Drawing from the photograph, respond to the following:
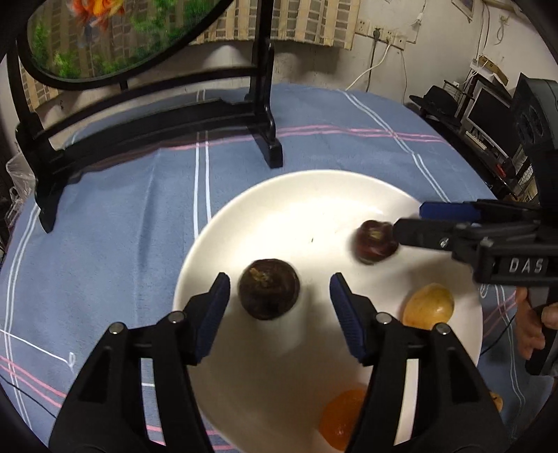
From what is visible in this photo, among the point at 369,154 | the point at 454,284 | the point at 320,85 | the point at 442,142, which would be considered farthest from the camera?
the point at 320,85

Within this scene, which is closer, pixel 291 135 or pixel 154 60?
pixel 154 60

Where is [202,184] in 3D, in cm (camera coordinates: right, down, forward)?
(-8.5, -4.1, 22.6)

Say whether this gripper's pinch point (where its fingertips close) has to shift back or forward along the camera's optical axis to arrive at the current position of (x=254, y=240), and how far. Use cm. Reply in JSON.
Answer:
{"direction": "forward", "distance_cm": 4.0}

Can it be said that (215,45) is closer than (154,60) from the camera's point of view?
No

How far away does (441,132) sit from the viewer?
79.1 cm

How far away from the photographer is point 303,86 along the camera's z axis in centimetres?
40.6

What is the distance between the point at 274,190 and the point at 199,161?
128 mm

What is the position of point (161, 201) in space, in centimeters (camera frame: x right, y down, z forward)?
(-12.3, -2.0, 20.1)

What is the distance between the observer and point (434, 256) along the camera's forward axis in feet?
0.567

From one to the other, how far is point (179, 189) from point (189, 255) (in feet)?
0.371

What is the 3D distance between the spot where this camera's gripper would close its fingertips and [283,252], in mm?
44

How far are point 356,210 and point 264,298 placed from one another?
0.410ft

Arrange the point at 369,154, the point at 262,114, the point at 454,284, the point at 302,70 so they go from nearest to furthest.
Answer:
the point at 454,284, the point at 262,114, the point at 369,154, the point at 302,70

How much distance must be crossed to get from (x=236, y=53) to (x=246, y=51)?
0.134ft

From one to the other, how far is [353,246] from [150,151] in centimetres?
28.6

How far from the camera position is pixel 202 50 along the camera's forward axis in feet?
1.940

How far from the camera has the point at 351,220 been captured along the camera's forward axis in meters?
0.197

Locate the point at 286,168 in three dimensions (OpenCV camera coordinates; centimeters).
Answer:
(1.0, -6.3, 25.2)

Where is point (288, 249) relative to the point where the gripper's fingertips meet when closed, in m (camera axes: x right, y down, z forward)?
(0.009, -0.011, 0.045)

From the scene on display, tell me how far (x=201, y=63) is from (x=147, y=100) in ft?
0.896

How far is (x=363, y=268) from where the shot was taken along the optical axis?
17.2 centimetres

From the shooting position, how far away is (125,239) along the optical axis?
167mm

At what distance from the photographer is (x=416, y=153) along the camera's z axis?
0.941 feet

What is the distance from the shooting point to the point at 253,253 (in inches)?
6.53

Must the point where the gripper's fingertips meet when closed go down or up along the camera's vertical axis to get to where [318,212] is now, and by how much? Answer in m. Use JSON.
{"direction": "up", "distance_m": 0.043}
